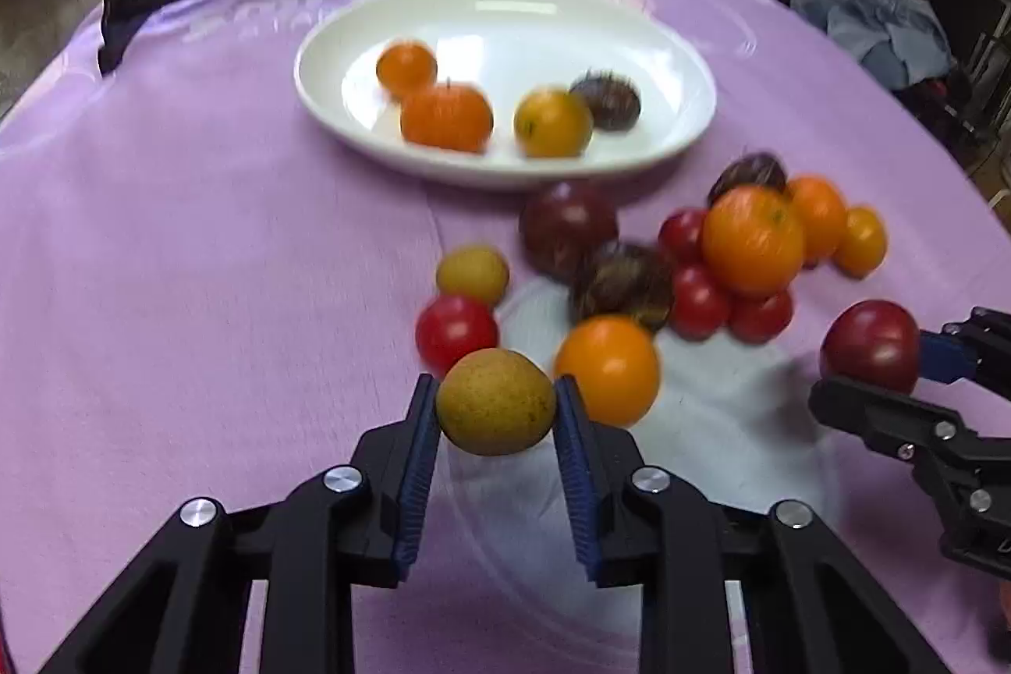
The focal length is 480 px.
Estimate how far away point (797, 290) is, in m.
0.208
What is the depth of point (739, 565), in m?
0.063
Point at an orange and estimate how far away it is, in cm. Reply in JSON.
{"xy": [608, 355], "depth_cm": 13.8}
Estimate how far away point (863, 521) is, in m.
0.136
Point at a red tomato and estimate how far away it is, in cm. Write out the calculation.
Position in the image: (455, 326)
Opposite edges: (417, 347), (489, 310)
Apparent size = √((489 - 417)² + (347 - 310)²) = 81 px
Actual size ≈ 2.8 cm
Depth = focal length × actual size / apparent size = 480 × 2.8 / 81 = 16.6 cm
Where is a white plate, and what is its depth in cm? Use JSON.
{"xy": [503, 37], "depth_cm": 32.8}
